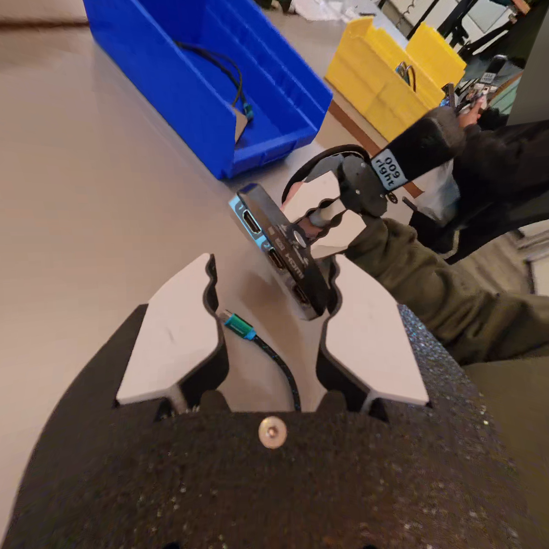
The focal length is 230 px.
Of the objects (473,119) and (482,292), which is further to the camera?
(473,119)

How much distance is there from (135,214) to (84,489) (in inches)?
10.37

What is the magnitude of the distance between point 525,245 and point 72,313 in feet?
14.044

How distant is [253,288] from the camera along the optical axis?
28.1cm

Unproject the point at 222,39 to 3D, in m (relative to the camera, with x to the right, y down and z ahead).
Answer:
(-0.091, -0.406, 0.398)

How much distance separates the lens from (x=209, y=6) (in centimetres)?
38.2

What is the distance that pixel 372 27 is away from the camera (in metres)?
0.601

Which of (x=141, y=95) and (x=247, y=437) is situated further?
(x=141, y=95)

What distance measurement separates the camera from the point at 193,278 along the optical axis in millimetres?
103

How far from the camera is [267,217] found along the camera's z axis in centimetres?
15.5

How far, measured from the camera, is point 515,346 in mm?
301

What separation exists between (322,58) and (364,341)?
0.821 meters

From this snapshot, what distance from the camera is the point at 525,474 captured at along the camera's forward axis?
0.183 metres

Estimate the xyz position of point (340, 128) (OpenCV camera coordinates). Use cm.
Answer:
(15.3, -34.1, 53.8)

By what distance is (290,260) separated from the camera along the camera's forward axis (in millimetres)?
158

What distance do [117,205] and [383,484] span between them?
11.86 inches

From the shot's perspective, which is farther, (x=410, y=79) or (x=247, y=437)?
(x=410, y=79)

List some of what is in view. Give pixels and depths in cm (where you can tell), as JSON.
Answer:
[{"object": "grey table", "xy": [74, 208], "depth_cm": 22.8}, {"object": "green-and-blue cable plug", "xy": [239, 328]}, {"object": "olive sleeve", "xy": [445, 285], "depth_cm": 33.8}, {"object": "blue bin", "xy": [267, 98], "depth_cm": 40.4}, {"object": "black HDMI switch", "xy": [282, 252], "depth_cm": 15.6}, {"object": "yellow bin", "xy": [377, 83], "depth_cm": 52.3}]
